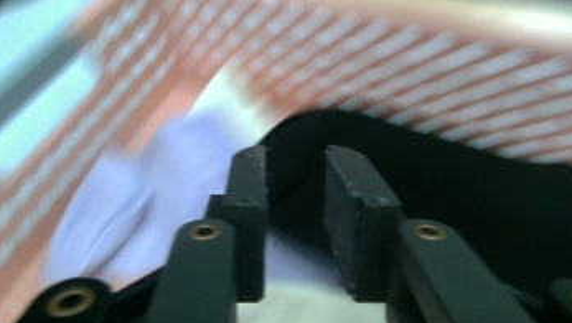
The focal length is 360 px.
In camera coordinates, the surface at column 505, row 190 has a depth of 18.6 centimetres.
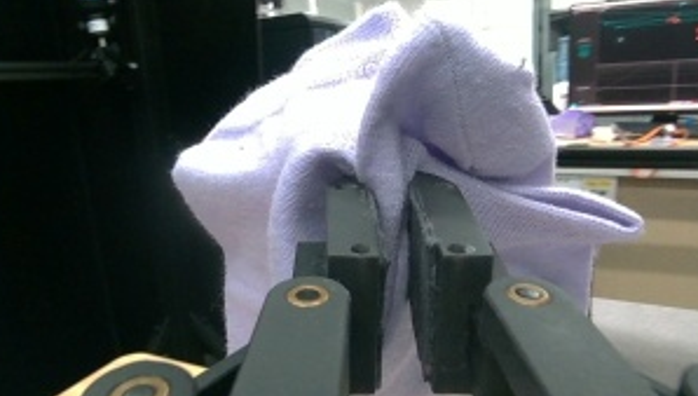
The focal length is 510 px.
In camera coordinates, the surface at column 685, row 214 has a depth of 128.2 centimetres.
